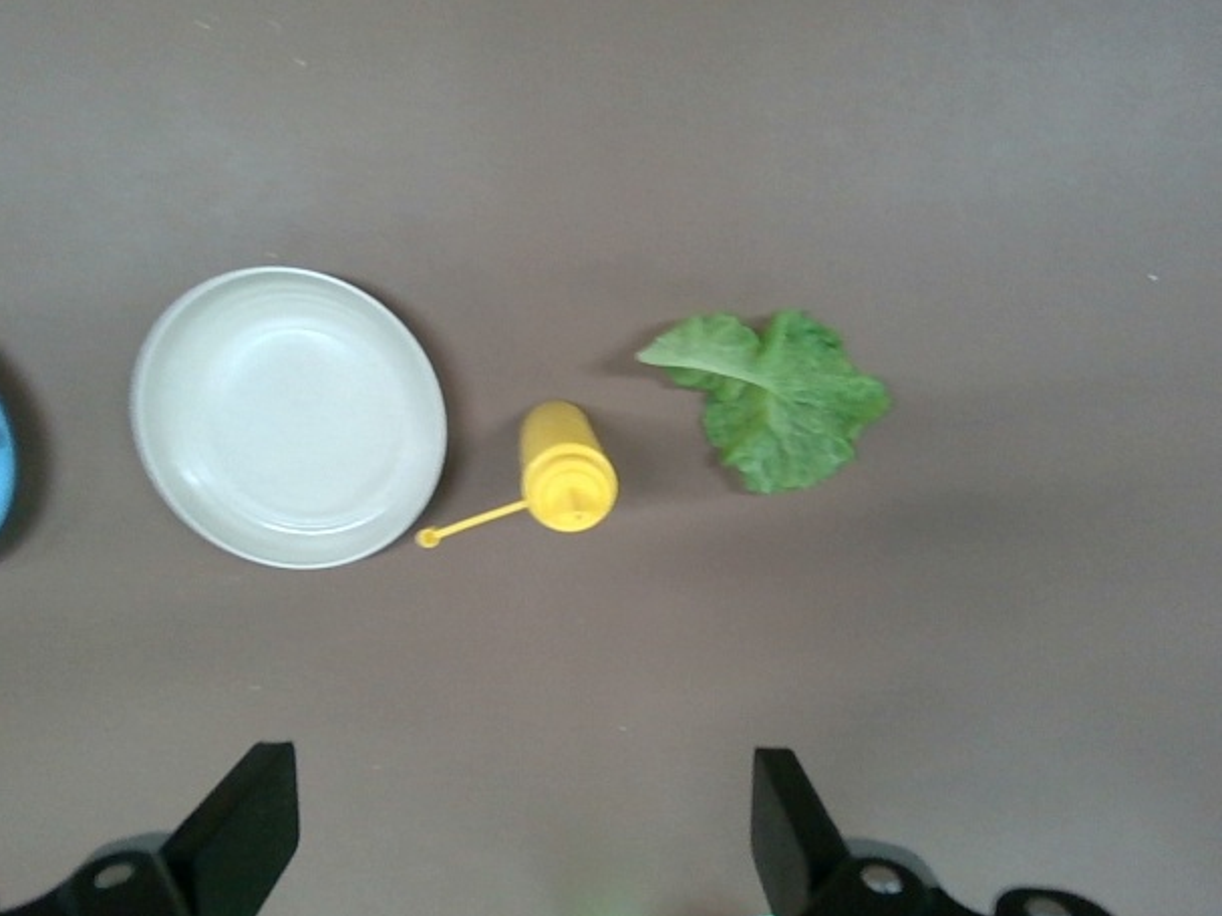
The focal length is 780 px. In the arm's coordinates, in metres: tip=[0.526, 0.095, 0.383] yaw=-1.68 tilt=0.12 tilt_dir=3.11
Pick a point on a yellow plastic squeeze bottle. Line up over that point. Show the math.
Yellow plastic squeeze bottle: at (566, 470)
Going straight down, the gripper lands at: (551, 493)
Gap right in the image ≈ 0.008 m
Gap up in the image ≈ 0.011 m
Image right, in the arm's axes = (cos(yaw), sin(yaw)) = (cos(-1.68), sin(-1.68)) = (-0.109, -0.994)
Image up, in the arm's axes = (-sin(yaw), cos(yaw)) = (0.994, -0.109)
Move = gap right × image right + gap up × image up = 0.008 × (-0.109, -0.994) + 0.011 × (0.994, -0.109) = (0.010, -0.009) m
New position = tip + move = (0.526, 0.095) + (0.010, -0.009) = (0.536, 0.086) m
Length of the move = √(0.010² + (-0.009)²) = 0.013 m
Lined up to begin with (within 0.02 m)? 0.013 < 0.02, so yes
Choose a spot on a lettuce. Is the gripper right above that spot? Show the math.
Lettuce: at (790, 407)
Going straight down, the gripper lands at: (551, 493)
Gap right in the image ≈ 0.156 m
Gap up in the image ≈ 0.022 m
Image right, in the arm's axes = (cos(yaw), sin(yaw)) = (cos(-1.68), sin(-1.68)) = (-0.109, -0.994)
Image up, in the arm's axes = (-sin(yaw), cos(yaw)) = (0.994, -0.109)
Move = gap right × image right + gap up × image up = 0.156 × (-0.109, -0.994) + 0.022 × (0.994, -0.109) = (0.005, -0.157) m
New position = tip + move = (0.526, 0.095) + (0.005, -0.157) = (0.531, -0.062) m
Length of the move = √(0.005² + (-0.157)²) = 0.157 m
Lined up (within 0.02 m)? 0.157 ≥ 0.02, so no
